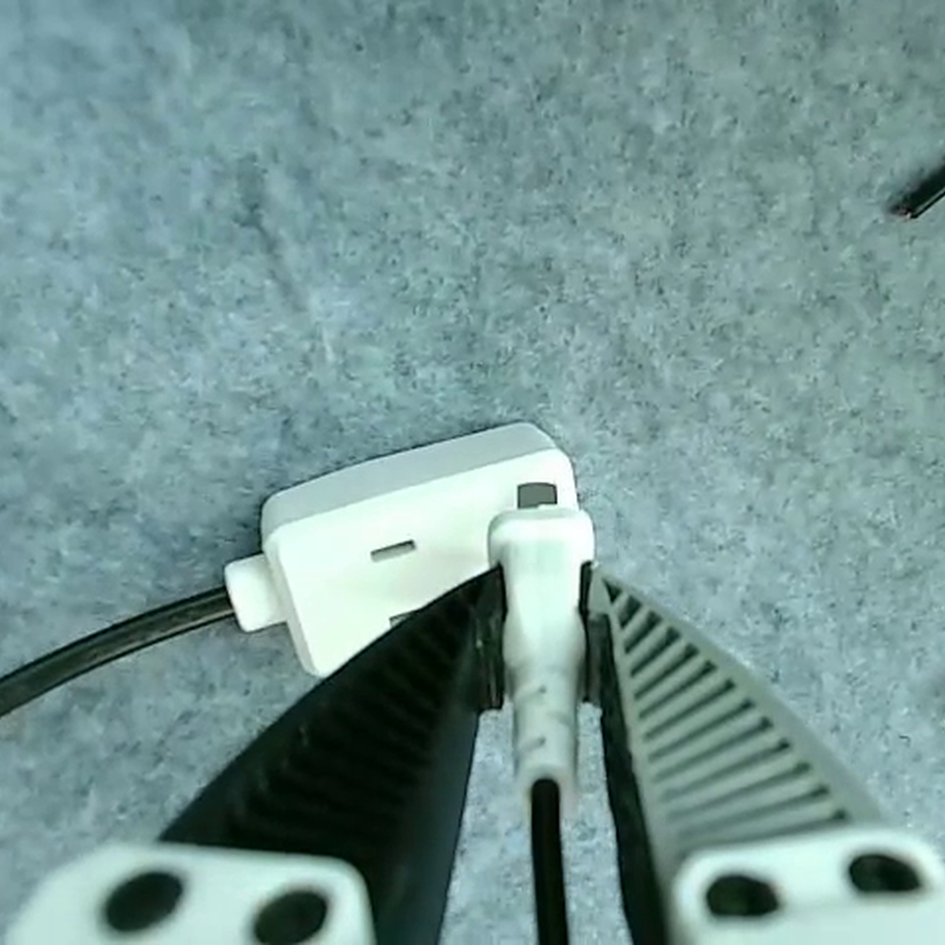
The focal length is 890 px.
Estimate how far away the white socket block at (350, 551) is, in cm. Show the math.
Actual size ≈ 5.9 cm
Edge pixels: (240, 625), (536, 429)
Size in the image = √((536 − 240)² + (625 − 429)²) = 355 px
Distance from the camera = focal length × actual size ÷ size in the image = 890 × 5.9 ÷ 355 = 14.8 cm
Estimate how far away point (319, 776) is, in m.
0.09
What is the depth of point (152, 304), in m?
0.13
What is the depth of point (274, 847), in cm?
7.9
